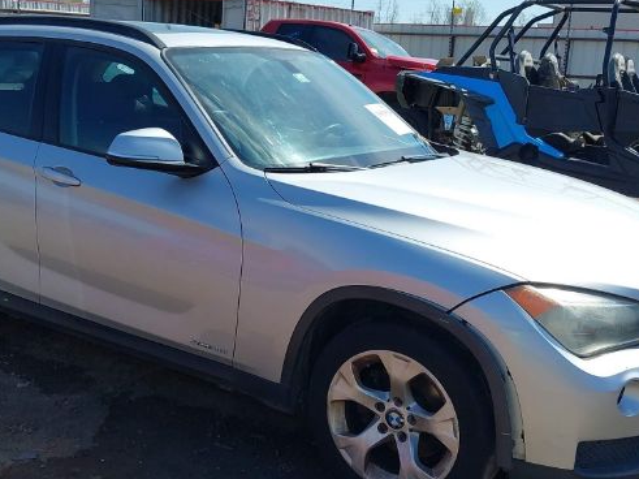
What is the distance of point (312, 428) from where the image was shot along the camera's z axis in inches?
137

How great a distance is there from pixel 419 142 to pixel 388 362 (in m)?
1.65

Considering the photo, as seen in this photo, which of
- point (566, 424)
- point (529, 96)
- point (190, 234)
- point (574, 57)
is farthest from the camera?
point (574, 57)

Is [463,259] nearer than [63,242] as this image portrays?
Yes

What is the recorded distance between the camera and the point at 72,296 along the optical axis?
4.06 metres

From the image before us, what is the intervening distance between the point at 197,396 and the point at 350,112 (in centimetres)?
160

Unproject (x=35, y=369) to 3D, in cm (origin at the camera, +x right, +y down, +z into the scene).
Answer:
(-152, 69, 460)

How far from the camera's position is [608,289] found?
3.07 metres

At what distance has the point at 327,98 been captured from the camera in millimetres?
4349

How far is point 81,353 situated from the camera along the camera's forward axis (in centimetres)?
482

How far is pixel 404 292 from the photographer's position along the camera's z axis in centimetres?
311

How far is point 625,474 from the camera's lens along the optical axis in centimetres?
302

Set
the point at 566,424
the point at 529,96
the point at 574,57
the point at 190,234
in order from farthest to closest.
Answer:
the point at 574,57 > the point at 529,96 > the point at 190,234 > the point at 566,424

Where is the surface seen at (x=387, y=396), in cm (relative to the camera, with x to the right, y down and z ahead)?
(25, 58, 324)

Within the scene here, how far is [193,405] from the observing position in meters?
4.25

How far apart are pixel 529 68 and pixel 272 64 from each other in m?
6.52

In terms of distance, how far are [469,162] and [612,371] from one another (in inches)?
68.8

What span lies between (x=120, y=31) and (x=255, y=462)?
211 centimetres

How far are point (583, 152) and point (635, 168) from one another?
0.68m

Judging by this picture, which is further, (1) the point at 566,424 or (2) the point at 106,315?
(2) the point at 106,315

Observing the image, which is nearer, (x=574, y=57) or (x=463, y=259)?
(x=463, y=259)

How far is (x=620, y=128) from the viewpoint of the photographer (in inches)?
360

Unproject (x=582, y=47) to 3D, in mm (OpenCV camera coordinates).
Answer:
(6185, -4521, 21282)
